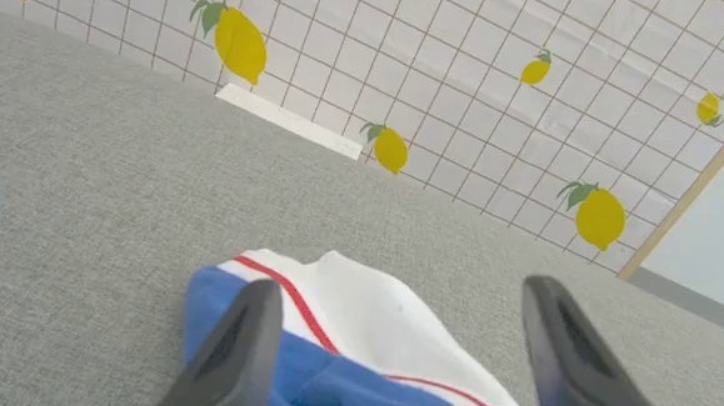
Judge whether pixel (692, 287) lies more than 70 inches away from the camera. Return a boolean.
false
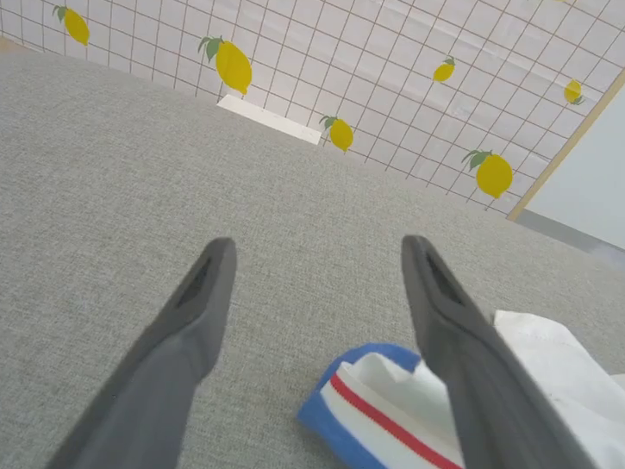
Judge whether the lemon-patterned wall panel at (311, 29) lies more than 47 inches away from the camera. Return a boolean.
false
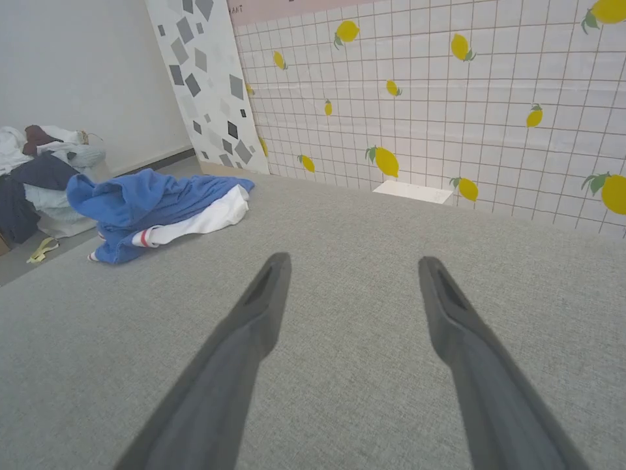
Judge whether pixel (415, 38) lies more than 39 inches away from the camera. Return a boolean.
false
